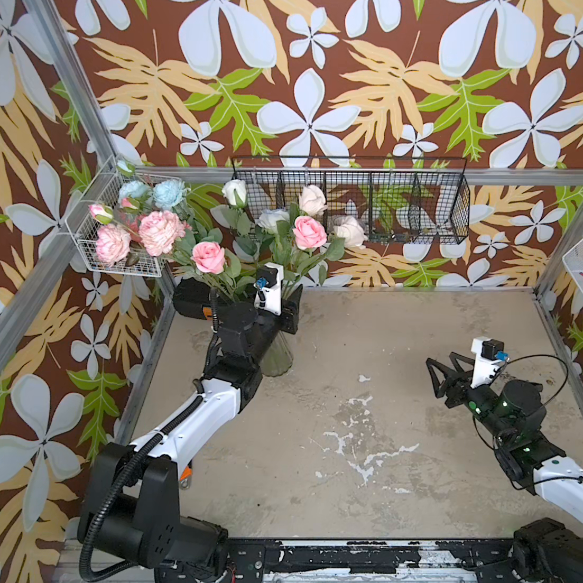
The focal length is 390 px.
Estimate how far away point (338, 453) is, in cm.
90.4
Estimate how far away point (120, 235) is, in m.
0.622
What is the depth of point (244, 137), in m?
0.894
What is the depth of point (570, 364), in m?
1.123
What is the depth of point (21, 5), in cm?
68.3
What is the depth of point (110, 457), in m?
0.440
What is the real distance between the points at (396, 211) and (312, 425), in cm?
60.1
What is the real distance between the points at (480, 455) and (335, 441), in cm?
34.3
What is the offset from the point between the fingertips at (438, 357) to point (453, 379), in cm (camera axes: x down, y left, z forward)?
3.4, -0.1, -9.3
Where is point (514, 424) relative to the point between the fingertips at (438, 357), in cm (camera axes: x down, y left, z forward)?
9.8, -7.9, -16.7
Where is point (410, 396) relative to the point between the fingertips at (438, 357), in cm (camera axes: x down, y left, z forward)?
11.5, 2.2, 18.8
